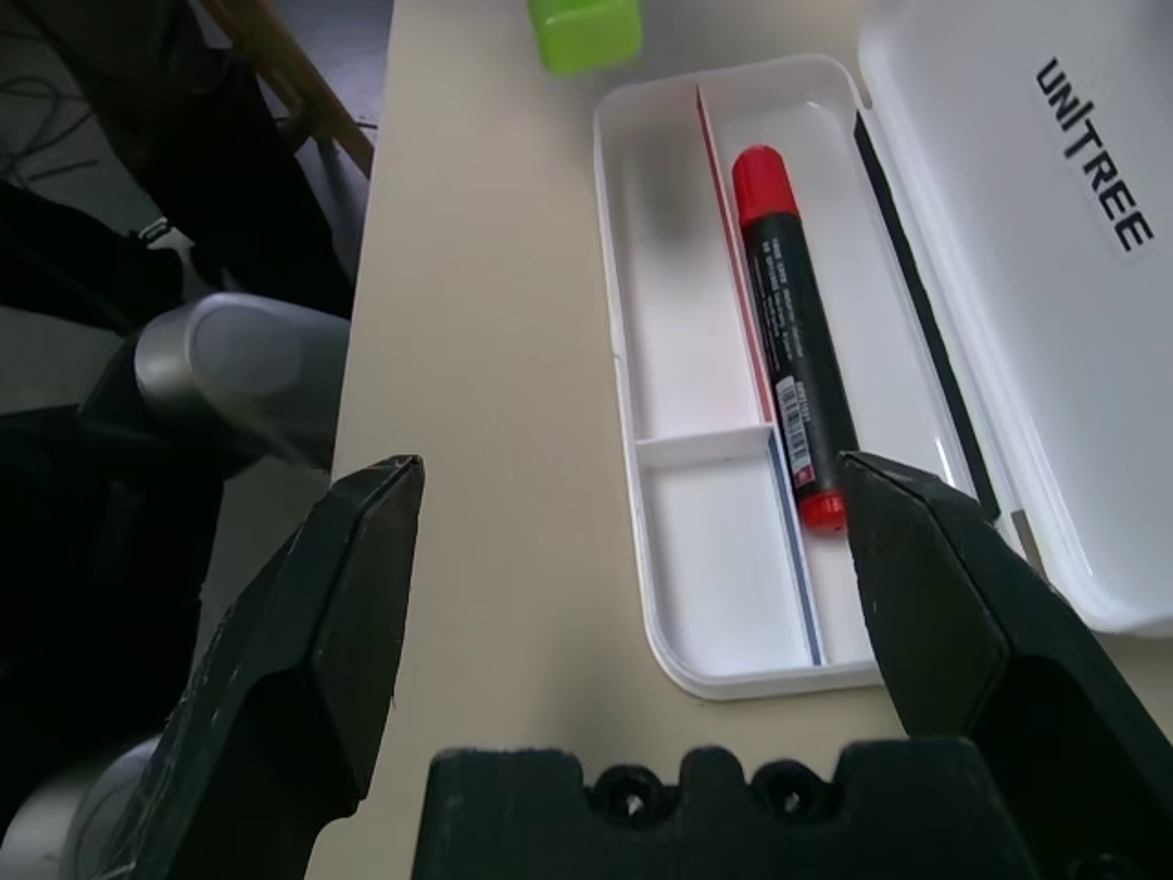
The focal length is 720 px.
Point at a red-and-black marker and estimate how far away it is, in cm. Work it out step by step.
Location: (816, 426)
Opposite edges: (763, 345), (827, 331)
Size in the image = √((827 − 763)² + (345 − 331)²) = 66 px
Physical size ≈ 1.7 cm
Depth = focal length × physical size ÷ size in the image = 720 × 1.7 ÷ 66 = 18.5 cm
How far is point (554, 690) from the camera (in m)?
0.176
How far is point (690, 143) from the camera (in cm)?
24.2
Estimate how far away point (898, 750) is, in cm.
6.2
